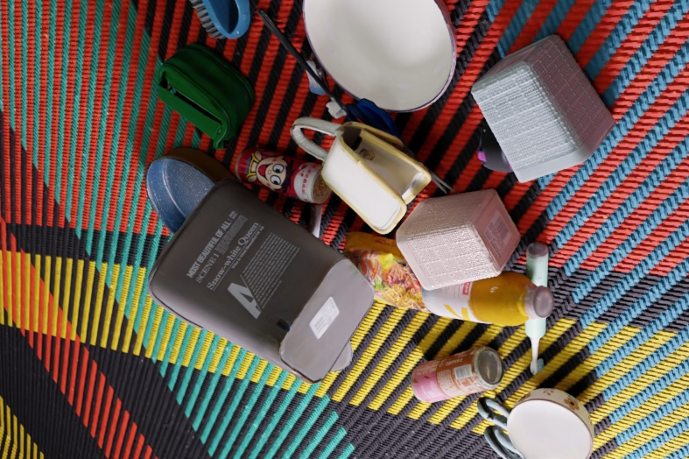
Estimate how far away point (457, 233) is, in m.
0.918
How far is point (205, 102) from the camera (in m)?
1.065
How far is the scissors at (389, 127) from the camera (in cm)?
94.8
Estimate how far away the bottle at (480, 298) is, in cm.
98.6
